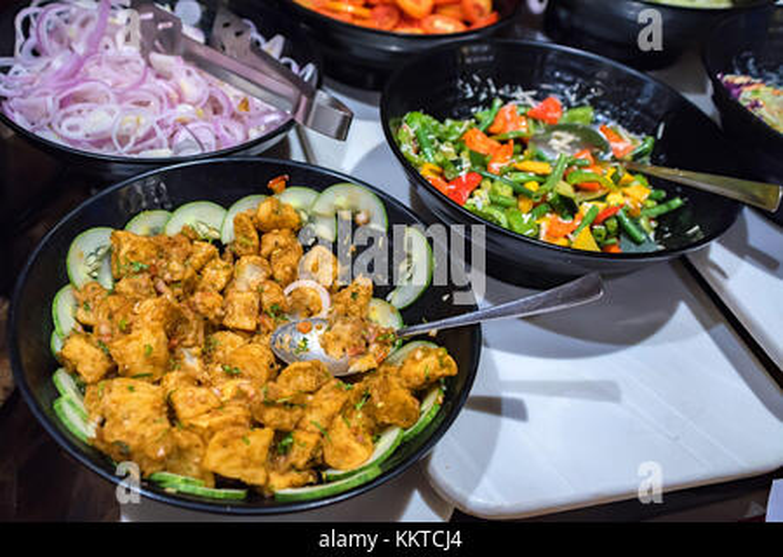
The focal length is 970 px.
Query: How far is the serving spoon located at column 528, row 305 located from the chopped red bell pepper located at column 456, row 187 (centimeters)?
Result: 17.6 cm
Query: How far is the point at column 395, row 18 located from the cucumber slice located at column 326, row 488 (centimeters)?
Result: 52.3 cm
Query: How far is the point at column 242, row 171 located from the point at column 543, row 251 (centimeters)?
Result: 21.9 cm
